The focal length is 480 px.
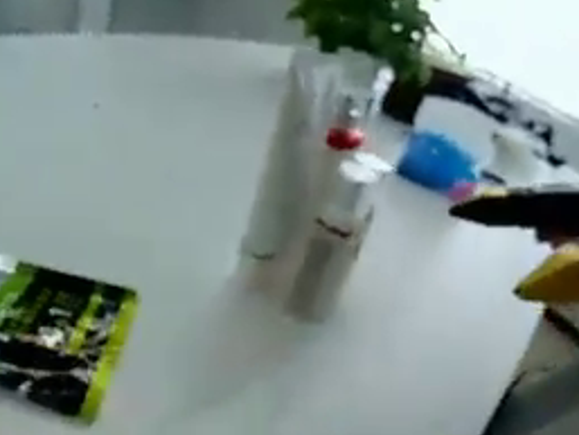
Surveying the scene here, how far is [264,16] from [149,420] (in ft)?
9.004

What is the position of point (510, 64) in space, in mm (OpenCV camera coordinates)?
(1098, -727, 2052)

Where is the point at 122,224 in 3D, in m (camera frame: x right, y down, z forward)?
(-0.144, 0.005, 0.397)

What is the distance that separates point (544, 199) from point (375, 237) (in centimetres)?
23.1

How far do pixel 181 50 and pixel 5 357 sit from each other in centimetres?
102.2

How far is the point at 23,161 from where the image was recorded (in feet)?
1.441

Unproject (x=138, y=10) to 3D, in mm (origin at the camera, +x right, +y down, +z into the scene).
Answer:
(-1011, -1520, 3105)

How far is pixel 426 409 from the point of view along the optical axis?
0.322 metres

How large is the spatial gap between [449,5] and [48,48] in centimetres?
194.4

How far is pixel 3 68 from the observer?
0.694 meters

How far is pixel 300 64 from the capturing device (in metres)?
0.290

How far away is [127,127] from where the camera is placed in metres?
0.594

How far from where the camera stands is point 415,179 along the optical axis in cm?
73.4

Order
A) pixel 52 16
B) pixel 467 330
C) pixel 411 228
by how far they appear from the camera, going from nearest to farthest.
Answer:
pixel 467 330, pixel 411 228, pixel 52 16

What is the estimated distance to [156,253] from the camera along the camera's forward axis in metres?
0.378

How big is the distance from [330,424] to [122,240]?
22.3 centimetres

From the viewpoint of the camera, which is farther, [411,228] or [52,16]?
[52,16]

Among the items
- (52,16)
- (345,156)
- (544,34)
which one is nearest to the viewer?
(345,156)

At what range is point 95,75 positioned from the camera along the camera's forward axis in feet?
2.501

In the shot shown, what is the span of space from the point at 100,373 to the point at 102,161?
295 mm

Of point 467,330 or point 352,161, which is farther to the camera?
point 467,330

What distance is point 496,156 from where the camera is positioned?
109.2cm

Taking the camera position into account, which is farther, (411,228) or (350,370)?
(411,228)
